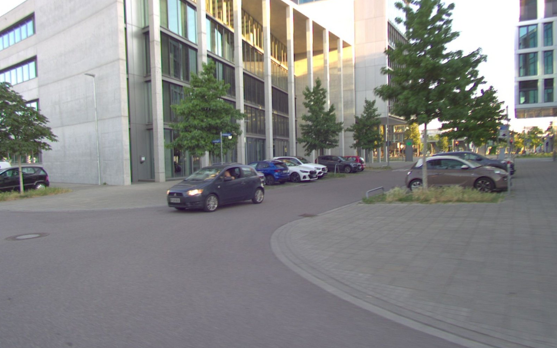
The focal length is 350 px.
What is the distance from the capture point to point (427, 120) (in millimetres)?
11303

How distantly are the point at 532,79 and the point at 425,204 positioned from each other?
4604 cm

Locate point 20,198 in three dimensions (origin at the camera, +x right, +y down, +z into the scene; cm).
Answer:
(-1278, 119, 1670)

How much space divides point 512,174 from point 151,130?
22040 millimetres

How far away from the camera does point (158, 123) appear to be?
77.3 ft

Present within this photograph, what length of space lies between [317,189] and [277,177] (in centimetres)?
333

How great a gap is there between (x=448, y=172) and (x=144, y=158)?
20.1 meters

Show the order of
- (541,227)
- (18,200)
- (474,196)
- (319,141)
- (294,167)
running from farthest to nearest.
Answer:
(319,141) → (294,167) → (18,200) → (474,196) → (541,227)

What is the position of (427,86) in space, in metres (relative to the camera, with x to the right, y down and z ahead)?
(5.11, -2.94, 12.27)

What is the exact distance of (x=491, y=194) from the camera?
11.3 metres

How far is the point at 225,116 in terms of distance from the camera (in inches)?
703

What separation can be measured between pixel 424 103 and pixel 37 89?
29988 millimetres

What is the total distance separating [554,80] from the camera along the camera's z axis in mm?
45121

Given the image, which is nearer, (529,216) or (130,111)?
(529,216)

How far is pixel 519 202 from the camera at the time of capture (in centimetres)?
1007

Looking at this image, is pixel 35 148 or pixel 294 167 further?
pixel 294 167

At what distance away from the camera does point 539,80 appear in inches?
1791

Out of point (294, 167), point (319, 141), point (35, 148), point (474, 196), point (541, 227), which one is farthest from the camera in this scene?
point (319, 141)

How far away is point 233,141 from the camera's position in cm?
1779

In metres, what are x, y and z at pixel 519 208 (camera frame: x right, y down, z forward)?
(5.93, 0.83, 8.99)

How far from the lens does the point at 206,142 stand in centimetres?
1703

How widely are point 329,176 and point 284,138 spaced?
20.0m

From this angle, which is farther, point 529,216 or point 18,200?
point 18,200
